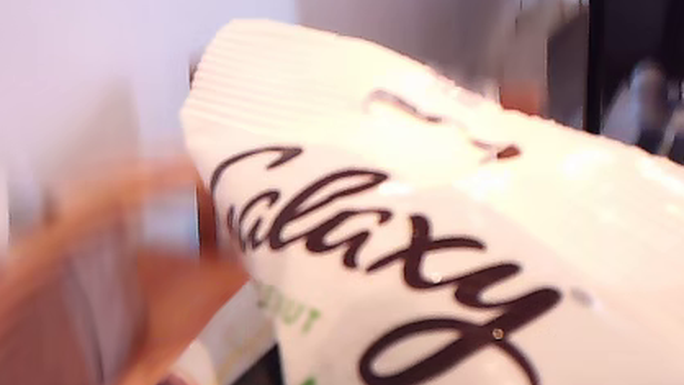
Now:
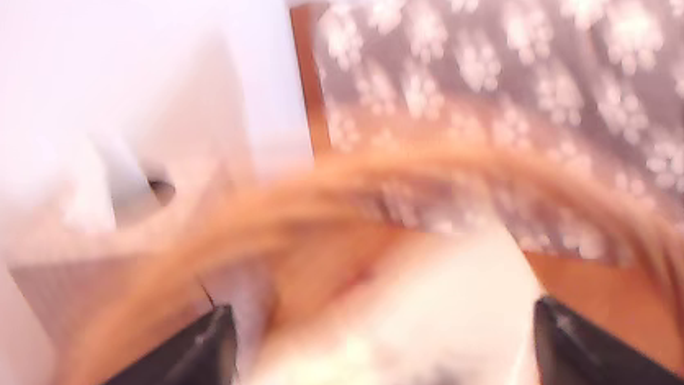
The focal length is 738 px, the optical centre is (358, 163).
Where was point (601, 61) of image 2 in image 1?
hidden
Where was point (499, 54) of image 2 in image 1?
hidden
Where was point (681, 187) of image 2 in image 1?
hidden
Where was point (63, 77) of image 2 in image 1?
out of view
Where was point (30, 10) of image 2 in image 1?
out of view
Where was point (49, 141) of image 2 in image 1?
out of view
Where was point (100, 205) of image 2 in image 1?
out of view
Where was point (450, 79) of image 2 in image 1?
hidden
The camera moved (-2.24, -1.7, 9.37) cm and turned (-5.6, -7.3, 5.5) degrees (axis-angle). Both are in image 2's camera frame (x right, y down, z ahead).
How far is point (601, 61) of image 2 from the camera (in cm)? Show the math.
Same point in image 1: hidden, so can't triangulate
Depth by eye ≈ 42.1 cm
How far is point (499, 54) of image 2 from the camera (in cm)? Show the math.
Same point in image 1: hidden, so can't triangulate
Depth by eye ≈ 46.1 cm
